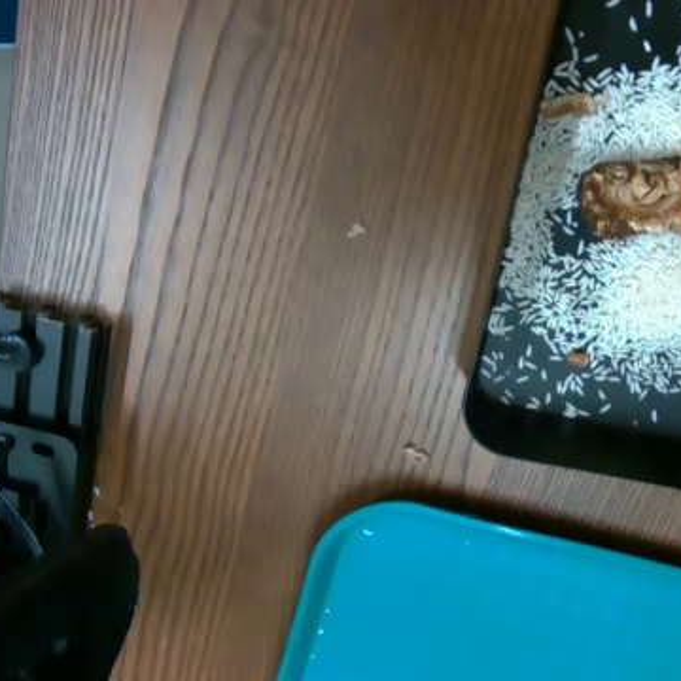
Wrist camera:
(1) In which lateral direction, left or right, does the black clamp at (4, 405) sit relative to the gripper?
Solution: Left
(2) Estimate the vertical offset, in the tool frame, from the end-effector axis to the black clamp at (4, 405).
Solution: Down by 8.5 centimeters
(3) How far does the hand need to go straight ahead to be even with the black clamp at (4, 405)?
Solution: 18.0 centimeters
